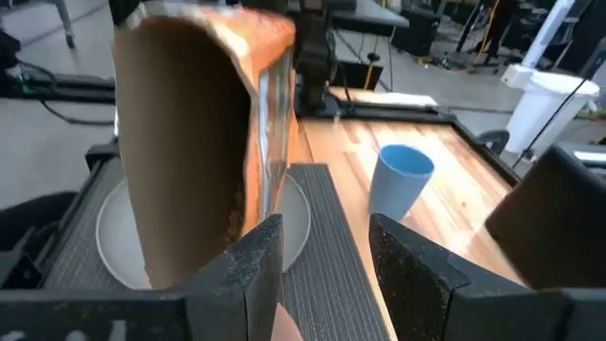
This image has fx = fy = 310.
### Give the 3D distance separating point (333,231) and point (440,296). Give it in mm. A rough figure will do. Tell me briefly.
Straight-line distance, point (333,231) to point (440,296): 379 millimetres.

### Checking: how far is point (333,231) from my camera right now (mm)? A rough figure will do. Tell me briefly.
The z-distance from the camera to point (333,231) is 436 millimetres.

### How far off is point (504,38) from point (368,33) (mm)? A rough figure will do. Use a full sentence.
Point (504,38) lies at a distance from point (368,33) of about 4162 millimetres.

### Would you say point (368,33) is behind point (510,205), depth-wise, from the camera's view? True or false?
true

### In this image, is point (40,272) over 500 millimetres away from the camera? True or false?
false

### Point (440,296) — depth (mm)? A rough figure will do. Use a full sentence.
Relative to the camera, point (440,296) sits at a depth of 62 millimetres.

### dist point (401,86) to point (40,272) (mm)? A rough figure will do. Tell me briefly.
The 3D distance between point (401,86) and point (40,272) comes to 3456 millimetres.

